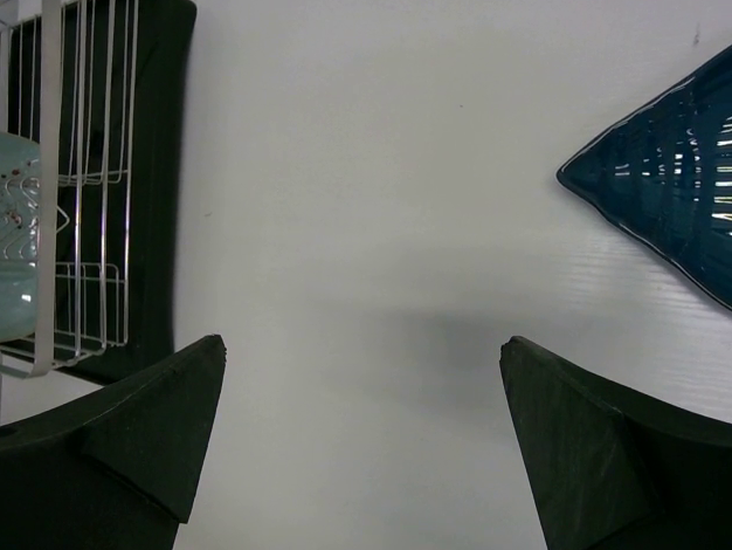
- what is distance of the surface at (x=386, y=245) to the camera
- 371 millimeters
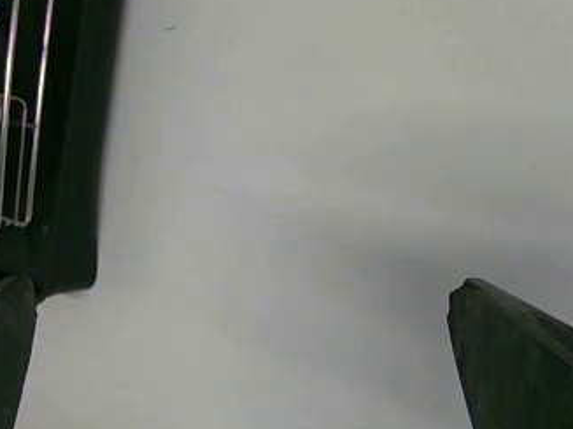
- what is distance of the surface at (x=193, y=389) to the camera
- 419 millimeters
